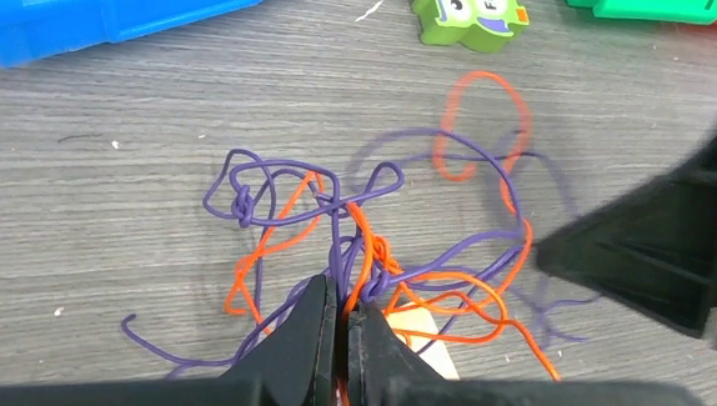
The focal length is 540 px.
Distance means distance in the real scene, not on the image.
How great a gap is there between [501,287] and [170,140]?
177mm

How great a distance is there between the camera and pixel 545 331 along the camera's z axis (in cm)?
28.4

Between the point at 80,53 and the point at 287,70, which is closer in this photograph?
the point at 80,53

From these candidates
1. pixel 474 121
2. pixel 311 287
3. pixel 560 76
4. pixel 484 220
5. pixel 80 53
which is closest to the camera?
pixel 311 287

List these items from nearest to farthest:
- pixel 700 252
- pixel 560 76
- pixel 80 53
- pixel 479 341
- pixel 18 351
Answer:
pixel 18 351, pixel 700 252, pixel 80 53, pixel 479 341, pixel 560 76

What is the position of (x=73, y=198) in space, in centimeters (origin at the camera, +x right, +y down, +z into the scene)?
(-11.5, -0.2, 21.6)

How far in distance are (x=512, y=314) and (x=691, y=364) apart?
0.429 feet

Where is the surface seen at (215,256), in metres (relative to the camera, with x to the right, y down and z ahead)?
(-0.061, 0.023, 0.230)

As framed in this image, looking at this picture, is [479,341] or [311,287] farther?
[479,341]

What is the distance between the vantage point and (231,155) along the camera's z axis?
0.248 m

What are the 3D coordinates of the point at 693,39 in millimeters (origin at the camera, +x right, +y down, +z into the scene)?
(266, -129, 434)

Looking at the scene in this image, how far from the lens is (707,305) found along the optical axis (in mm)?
204

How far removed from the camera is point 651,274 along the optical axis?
0.739ft

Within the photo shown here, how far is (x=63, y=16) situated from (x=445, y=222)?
0.625ft

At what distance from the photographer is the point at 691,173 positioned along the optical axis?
0.199 m

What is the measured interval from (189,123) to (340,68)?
0.286ft

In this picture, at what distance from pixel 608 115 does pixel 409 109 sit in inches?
6.04

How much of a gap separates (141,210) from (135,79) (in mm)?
62

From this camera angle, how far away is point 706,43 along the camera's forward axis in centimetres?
44.0

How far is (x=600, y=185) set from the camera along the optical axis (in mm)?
338

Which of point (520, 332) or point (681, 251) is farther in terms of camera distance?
point (520, 332)

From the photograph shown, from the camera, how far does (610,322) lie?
0.303 metres

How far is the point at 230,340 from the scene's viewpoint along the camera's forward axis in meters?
0.221
